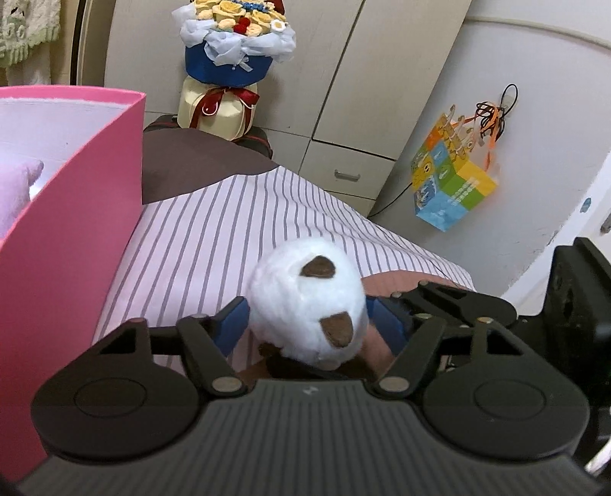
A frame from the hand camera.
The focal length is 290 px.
Give me the range from the camera to the white plush toy located at 305,301. Give it in mm.
140 mm
Which is closest to the camera between the striped cloth located at 214,228 and the colourful bag located at 451,183?
the striped cloth
Along the viewing direction, how far away is the pink box located at 72,237 in mm?
100 mm
I'd like the distance from the camera to pixel 498,278. Give it in mm.
520 mm
